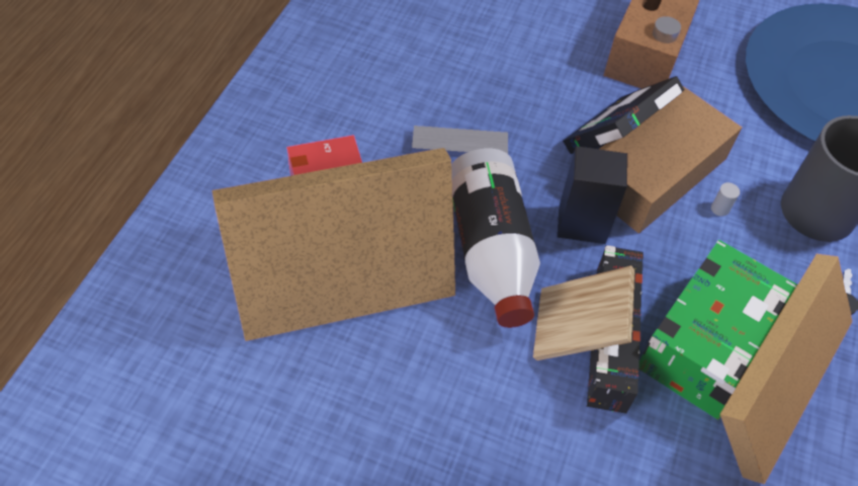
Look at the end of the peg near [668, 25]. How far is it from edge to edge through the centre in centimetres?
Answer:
2.5 cm
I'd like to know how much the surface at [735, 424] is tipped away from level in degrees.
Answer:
90°
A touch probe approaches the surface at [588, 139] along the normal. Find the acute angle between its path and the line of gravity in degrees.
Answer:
90°
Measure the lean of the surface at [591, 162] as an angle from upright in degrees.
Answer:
90°
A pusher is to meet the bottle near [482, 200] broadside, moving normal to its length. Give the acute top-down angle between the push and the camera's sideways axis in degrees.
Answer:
13°
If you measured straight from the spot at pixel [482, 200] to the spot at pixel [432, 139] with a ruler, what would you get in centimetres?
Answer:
12.5 cm
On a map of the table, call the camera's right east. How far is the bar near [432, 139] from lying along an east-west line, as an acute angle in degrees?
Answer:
3°
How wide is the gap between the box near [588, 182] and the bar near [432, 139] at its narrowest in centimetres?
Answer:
6.9 cm
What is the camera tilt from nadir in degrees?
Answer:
35°
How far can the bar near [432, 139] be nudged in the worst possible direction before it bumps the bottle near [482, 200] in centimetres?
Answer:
3.4 cm
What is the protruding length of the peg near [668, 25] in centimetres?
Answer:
1.2 cm
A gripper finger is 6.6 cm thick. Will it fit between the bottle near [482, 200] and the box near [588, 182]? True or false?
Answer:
false
